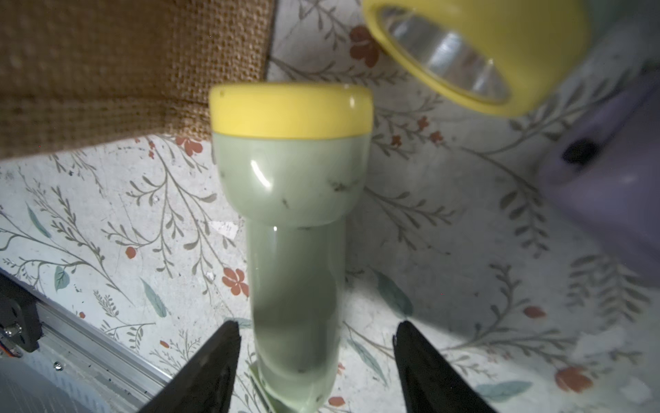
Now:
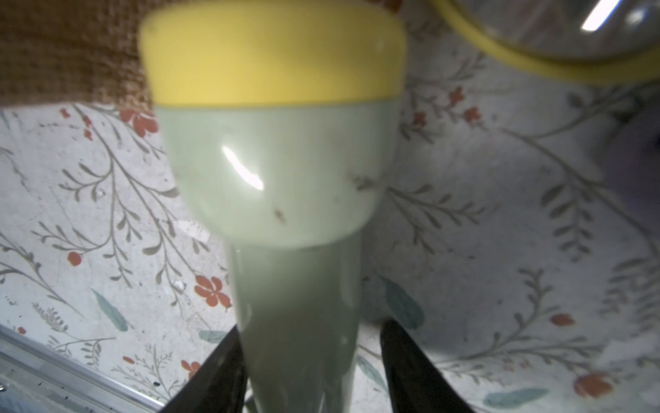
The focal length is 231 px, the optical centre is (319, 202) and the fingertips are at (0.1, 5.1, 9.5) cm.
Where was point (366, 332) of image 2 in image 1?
[362, 320]
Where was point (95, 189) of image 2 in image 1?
[152, 196]
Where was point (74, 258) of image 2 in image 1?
[130, 252]
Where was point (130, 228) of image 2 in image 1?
[175, 227]
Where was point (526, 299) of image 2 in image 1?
[499, 292]
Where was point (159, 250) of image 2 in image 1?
[196, 245]
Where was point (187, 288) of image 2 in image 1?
[216, 279]
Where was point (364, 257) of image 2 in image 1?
[359, 252]
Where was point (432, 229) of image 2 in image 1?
[413, 229]
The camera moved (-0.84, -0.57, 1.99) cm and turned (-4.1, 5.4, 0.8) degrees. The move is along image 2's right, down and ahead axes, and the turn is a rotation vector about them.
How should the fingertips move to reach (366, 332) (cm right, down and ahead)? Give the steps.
In image 1: (362, 320)
Lens distortion: small
Without the rotation = (362, 320) rotated by (4.1, -5.4, -0.8) degrees = (340, 298)
Shift in y = 298 − 332 = -34 px
Pixels from centre = 298 − 202 = 96 px
Depth = (focal length × move down − pixels from centre × move ahead) ÷ shift = (231 × (-0.57) − 96 × 1.99) ÷ (-34) = (-131.67 − 191.04) ÷ (-34) = -322.71 ÷ (-34) = 9.5 cm
Right of the camera ≈ 1.9 cm
Down from the camera ≈ 5.0 cm
From the fingertips = (right, down, depth) − fingertips = (1.9, 5.0, 9.5) − (0.1, 5.1, 9.5) = (1.8, -0.1, 0.0) cm
If I closed now, would that point be between the fingertips? yes
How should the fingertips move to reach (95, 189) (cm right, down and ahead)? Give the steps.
In image 1: (152, 196)
Lens distortion: small
Without the rotation = (152, 196) rotated by (4.1, -5.4, -0.8) degrees = (115, 181)
Shift in x = 115 − 95 = 20 px
Pixels from centre = 115 − 319 = -204 px
Depth = (focal length × move right − pixels from centre × move ahead) ÷ shift = (231 × (-0.84) − (-204) × 1.99) ÷ 20 = (-194.04 − (-405.96)) ÷ 20 = 211.92 ÷ 20 = 10.6 cm
Right of the camera = (x − centre x) × depth ÷ focal length = (95 − 319) × 10.6 ÷ 231 = -10.3 cm
Down from the camera = (y − centre y) × depth ÷ focal length = (189 − 202) × 10.6 ÷ 231 = -0.6 cm
From the fingertips = (right, down, depth) − fingertips = (-10.3, -0.6, 10.6) − (0.1, 5.1, 9.5) = (-10.4, -5.7, 1.1) cm
If I closed now, would that point be between the fingertips? no
